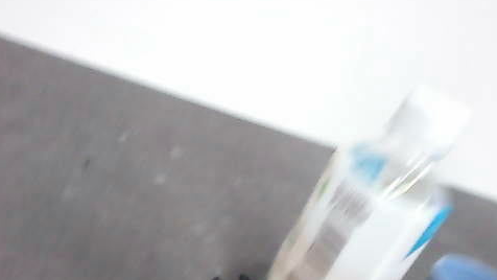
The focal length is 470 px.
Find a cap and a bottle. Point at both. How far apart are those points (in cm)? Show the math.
Cap: at (430, 119), depth ≈ 22.1 cm
Bottle: at (377, 205), depth ≈ 22.3 cm
Difference across the image ≈ 4.6 cm
Depth difference = 22.3 − 22.1 = 0.2 cm
Distance = √(difference across the image² + depth difference²) = √(4.6² + 0.2²) = 4.6 cm
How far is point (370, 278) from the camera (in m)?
0.237
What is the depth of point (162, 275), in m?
0.389
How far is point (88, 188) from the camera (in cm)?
45.4
